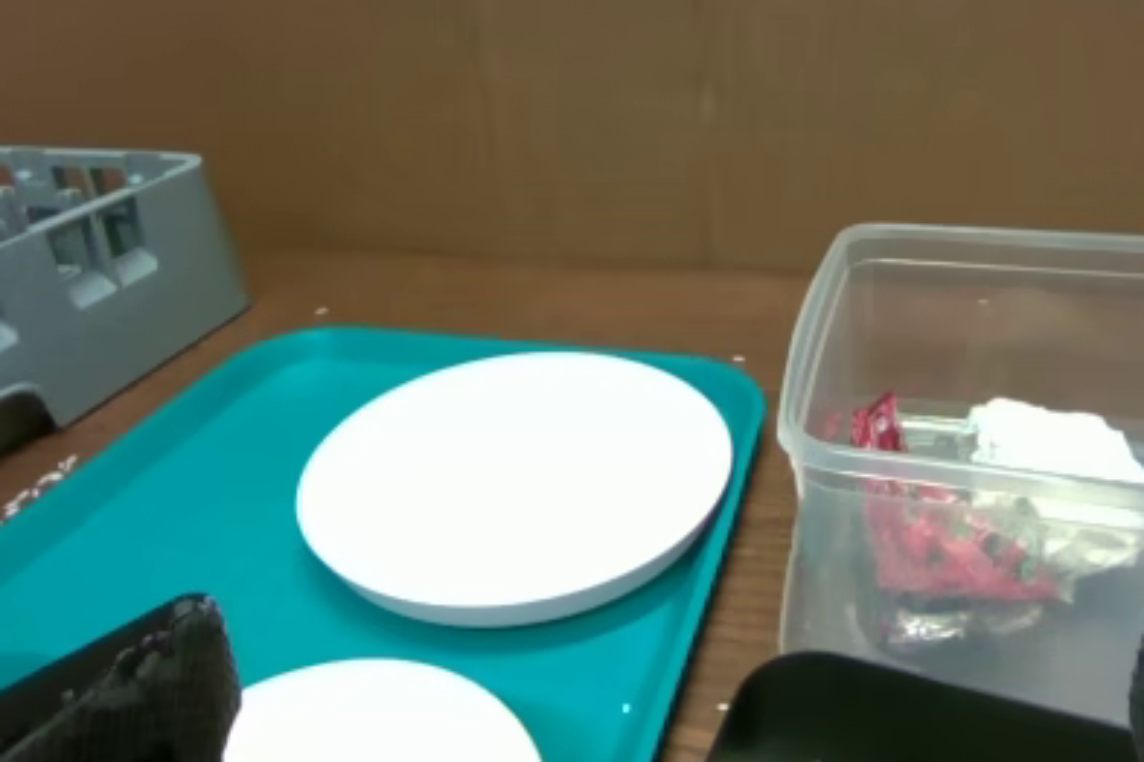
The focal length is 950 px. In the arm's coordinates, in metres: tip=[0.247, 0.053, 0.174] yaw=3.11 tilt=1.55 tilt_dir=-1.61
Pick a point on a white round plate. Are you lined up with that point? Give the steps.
White round plate: at (516, 484)
Where the gripper would land if lowered vertically: below the image
Offset right in the image ~ -0.081 m
Offset up in the image ~ 0.272 m
Image right, in the arm's axes = (cos(yaw), sin(yaw)) = (cos(3.11), sin(3.11)) = (-1.000, 0.032)
Image up, in the arm's axes = (-sin(yaw), cos(yaw)) = (-0.032, -1.000)
Move = offset right * image right + offset up * image up = -0.081 * (-1.000, 0.032) + 0.272 * (-0.032, -1.000) = (0.072, -0.275) m
Target = tip + move = (0.247, 0.053) + (0.072, -0.275) = (0.319, -0.222) m
Length of the move = sqrt(0.072**2 + (-0.275)**2) = 0.284 m
Lined up (within 0.02 m)? 0.284 >= 0.02, so no
